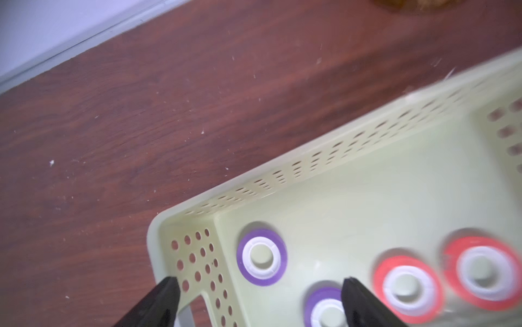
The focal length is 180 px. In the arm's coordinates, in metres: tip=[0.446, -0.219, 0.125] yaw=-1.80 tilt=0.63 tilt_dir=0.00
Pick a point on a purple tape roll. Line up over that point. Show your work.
Purple tape roll: at (260, 236)
Where the gripper would land: (276, 243)
Error right in the image ≈ -0.017 m
Error up in the image ≈ 0.006 m
Image right, in the arm's axes = (cos(yaw), sin(yaw)) = (cos(-1.80), sin(-1.80)) = (-0.227, -0.974)
Image up, in the arm's axes = (-sin(yaw), cos(yaw)) = (0.974, -0.227)
Move = error right × image right + error up × image up = -0.017 × (-0.227, -0.974) + 0.006 × (0.974, -0.227) = (0.010, 0.015) m
Target = tip + move = (0.446, -0.219) + (0.010, 0.015) = (0.456, -0.204) m
Distance to move = √(0.010² + 0.015²) = 0.018 m
Lined up already (within 0.02 m)? 0.018 < 0.02, so yes
